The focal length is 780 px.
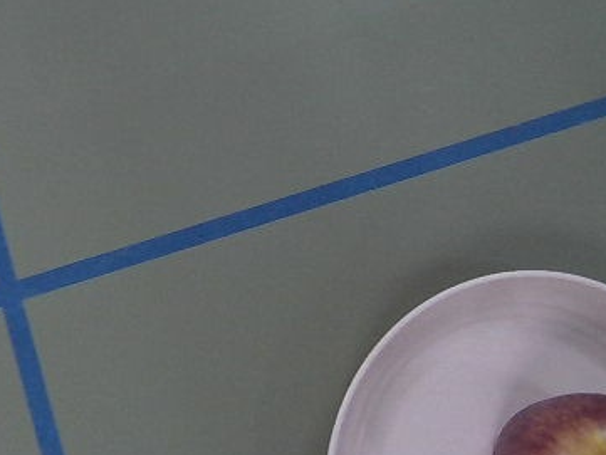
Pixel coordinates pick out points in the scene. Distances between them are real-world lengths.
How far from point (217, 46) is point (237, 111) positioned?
0.036 meters

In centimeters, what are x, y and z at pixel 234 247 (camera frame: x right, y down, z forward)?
(-3.4, 1.0, 38.7)

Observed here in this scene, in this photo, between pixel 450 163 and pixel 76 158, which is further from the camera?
pixel 450 163

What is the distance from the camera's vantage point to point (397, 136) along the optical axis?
1.337 ft

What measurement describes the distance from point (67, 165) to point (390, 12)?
0.611ft

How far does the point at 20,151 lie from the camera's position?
37.8 centimetres

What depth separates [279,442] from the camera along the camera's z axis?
37.6 centimetres

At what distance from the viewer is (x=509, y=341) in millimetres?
393

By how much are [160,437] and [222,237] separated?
101 millimetres

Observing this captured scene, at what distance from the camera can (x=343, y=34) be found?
0.412 metres

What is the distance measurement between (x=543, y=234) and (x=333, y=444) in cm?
15.6

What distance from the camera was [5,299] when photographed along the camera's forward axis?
1.205 feet

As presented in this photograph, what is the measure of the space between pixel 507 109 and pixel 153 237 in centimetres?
19.6

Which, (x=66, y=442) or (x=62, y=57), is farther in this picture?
(x=62, y=57)

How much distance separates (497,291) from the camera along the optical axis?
381 millimetres

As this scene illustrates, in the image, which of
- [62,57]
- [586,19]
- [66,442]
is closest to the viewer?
[66,442]

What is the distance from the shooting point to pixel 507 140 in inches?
16.34

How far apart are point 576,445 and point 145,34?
0.278 metres

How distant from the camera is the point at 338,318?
38.9 cm

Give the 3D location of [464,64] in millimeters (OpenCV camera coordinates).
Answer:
(85, -86, 418)

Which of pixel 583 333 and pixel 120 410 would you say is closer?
pixel 120 410

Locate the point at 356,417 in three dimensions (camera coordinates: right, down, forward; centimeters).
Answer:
(2.5, 8.8, 36.4)

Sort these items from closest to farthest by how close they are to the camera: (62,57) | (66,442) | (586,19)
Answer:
1. (66,442)
2. (62,57)
3. (586,19)
